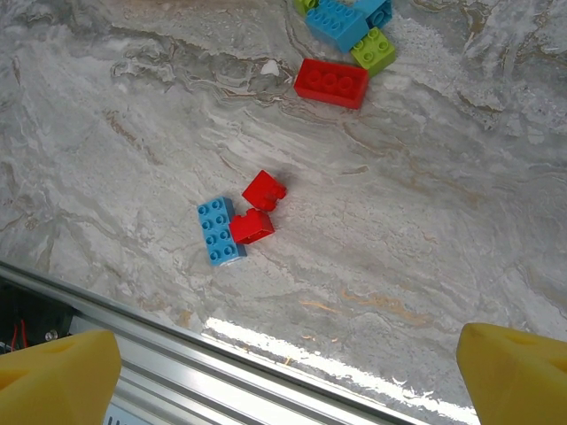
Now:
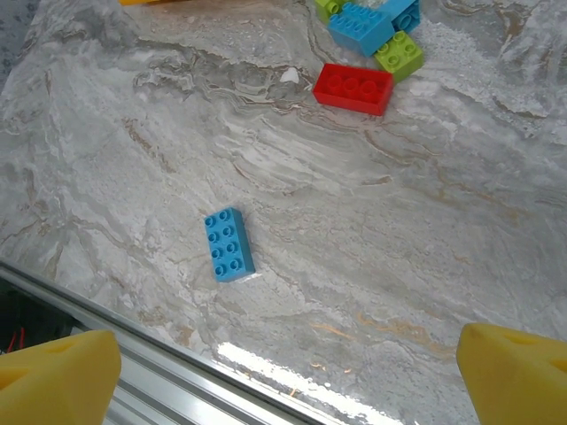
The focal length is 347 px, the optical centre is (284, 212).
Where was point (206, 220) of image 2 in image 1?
[199, 208]
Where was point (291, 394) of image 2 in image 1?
[286, 363]
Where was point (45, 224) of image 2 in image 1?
[32, 218]
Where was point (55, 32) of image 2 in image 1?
[17, 15]
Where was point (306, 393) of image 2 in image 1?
[299, 361]
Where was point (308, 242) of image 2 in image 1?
[295, 228]
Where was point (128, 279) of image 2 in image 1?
[124, 268]
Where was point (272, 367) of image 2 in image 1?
[267, 341]
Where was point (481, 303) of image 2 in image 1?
[447, 276]
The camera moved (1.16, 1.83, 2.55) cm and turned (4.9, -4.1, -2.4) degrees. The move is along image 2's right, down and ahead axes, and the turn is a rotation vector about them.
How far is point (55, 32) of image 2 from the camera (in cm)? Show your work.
Same point in image 1: (17, 15)
Lens distortion: small
With the camera's turn undone = (17, 15) rotated by (-4.9, 4.1, 2.4) degrees = (72, 51)
Parallax in y = 51 − 32 = 19 px
Pixels from centre = 51 − 212 = -161 px
Depth = (focal length × move down − pixels from centre × move ahead) ÷ parallax = (347 × 1.83 − (-161) × 2.55) ÷ 19 = (635.01 − (-410.55)) ÷ 19 = 1045.56 ÷ 19 = 55.0 cm
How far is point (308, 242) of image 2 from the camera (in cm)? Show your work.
Same point in image 1: (295, 228)
Lens distortion: small
With the camera's turn undone = (295, 228) rotated by (-4.9, 4.1, 2.4) degrees = (319, 259)
Parallax in y = 259 − 242 = 17 px
Pixels from centre = 259 − 212 = 47 px
Depth = (focal length × move down − pixels from centre × move ahead) ÷ parallax = (347 × 1.83 − 47 × 2.55) ÷ 17 = (635.01 − 119.85) ÷ 17 = 515.16 ÷ 17 = 30.3 cm
